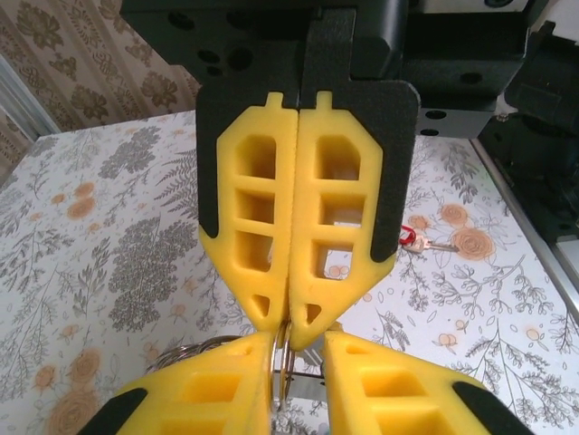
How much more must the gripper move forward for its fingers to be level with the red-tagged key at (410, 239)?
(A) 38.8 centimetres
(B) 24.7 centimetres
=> (B) 24.7 centimetres
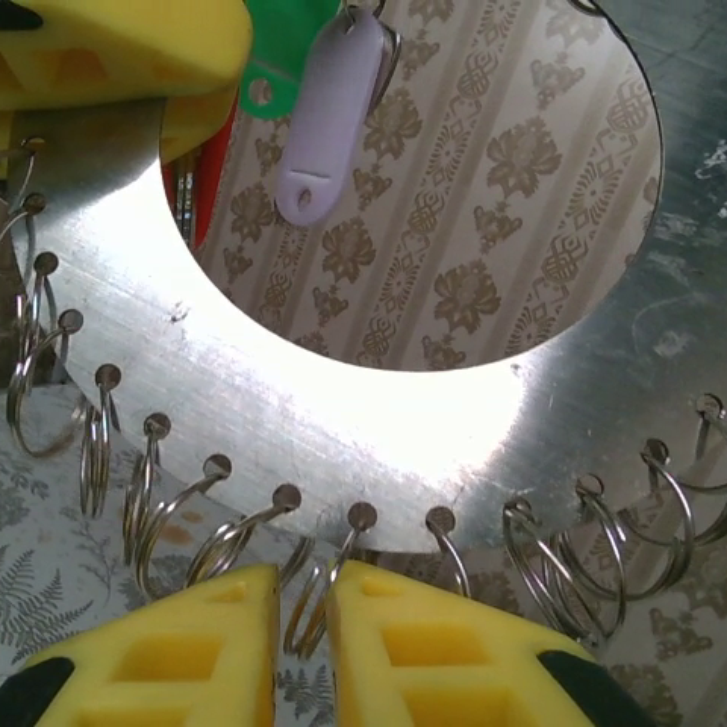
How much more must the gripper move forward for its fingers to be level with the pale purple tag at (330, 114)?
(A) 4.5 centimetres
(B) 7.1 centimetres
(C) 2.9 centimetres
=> (B) 7.1 centimetres
